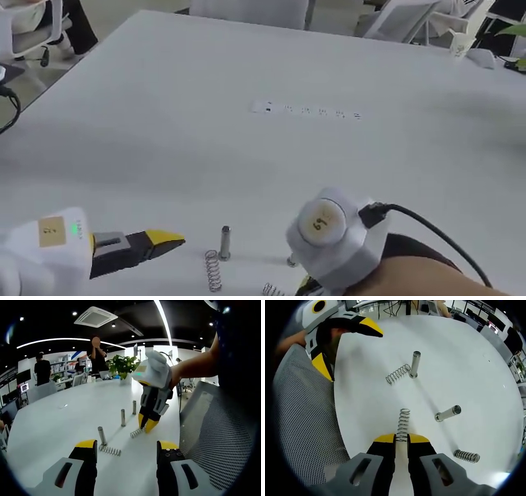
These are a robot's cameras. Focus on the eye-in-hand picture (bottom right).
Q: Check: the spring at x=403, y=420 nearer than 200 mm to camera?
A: Yes.
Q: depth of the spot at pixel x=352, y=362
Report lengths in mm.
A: 197 mm.
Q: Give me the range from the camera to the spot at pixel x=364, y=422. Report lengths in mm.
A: 138 mm.
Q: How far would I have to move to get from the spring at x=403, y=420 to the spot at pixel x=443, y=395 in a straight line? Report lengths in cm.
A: 9 cm.
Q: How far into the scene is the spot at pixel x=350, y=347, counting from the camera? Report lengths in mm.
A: 230 mm.
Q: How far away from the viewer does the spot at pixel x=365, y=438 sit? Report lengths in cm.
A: 13 cm.
